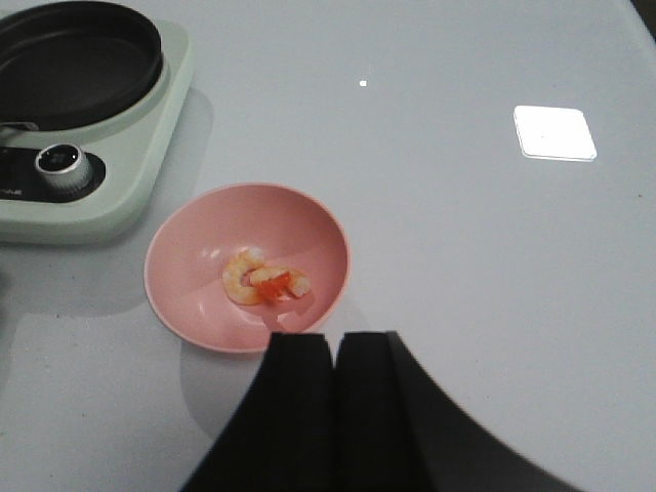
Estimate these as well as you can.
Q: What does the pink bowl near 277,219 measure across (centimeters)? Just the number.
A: 13.1
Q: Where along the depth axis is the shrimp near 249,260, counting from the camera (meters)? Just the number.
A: 0.375
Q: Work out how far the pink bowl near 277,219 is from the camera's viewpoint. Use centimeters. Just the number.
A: 38.1
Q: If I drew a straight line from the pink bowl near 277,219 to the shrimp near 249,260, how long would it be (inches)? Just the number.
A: 1.5
